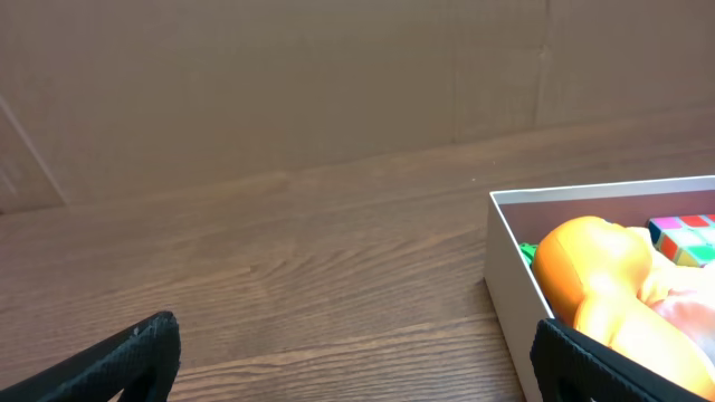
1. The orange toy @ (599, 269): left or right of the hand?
Right
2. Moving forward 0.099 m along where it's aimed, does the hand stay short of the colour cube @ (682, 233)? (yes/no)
Yes
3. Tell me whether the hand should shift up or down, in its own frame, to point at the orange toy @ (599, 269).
Down
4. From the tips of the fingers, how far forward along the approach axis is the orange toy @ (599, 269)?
0.109 m
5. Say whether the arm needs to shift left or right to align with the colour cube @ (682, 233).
Right
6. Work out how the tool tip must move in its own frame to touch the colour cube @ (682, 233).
0.248 m to the right, 0.071 m down, 0.166 m forward
